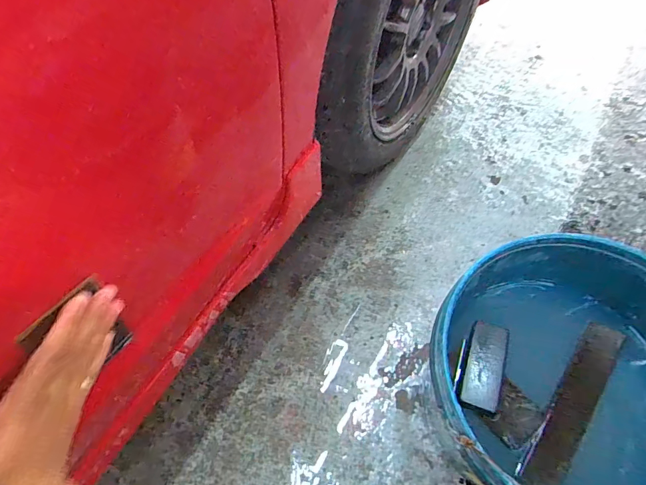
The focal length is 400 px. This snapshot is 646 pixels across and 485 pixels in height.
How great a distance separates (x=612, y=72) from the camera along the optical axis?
43.95 inches

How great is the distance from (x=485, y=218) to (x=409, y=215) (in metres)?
0.168

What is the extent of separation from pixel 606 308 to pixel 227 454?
0.619m

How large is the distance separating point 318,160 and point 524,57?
2.918 feet

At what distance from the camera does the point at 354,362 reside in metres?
0.745

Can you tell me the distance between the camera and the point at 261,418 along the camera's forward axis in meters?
0.709

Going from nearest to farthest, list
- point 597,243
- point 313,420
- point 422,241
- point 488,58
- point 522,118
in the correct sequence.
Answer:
point 597,243 < point 313,420 < point 422,241 < point 522,118 < point 488,58

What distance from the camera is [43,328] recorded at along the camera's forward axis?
32.0cm

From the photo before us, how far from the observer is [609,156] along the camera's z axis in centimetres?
97.1

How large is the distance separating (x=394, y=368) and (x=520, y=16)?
1145 mm

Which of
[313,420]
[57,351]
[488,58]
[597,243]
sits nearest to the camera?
[57,351]

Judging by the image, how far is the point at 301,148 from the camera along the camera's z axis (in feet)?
1.889

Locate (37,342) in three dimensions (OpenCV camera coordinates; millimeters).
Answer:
(-226, 79, 317)

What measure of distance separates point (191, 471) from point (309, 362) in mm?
265

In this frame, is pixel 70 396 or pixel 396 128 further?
pixel 396 128

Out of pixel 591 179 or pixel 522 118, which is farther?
pixel 522 118

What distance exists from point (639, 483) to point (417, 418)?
298 millimetres

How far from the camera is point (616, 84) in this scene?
3.574 feet

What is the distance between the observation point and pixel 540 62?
3.762 feet

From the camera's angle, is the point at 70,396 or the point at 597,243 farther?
the point at 597,243

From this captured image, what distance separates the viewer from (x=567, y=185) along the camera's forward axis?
92.7 cm

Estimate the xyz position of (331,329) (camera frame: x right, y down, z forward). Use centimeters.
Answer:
(1.7, 16.7, 77.3)

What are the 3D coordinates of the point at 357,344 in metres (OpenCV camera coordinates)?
(0.065, 0.191, 0.757)
